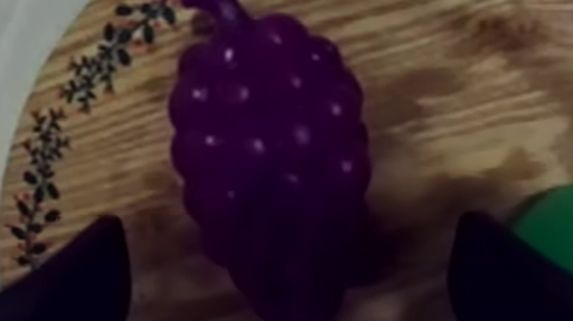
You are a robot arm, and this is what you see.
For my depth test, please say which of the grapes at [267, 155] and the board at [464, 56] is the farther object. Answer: Looks like the board.
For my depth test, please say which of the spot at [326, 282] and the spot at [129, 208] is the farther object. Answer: Looks like the spot at [129, 208].
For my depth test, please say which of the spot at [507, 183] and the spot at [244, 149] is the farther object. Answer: Looks like the spot at [507, 183].
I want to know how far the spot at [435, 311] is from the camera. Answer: Roughly 221mm.
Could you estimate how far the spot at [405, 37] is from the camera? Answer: I'd say 222mm.
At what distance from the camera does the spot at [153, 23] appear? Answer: Depth: 234mm.
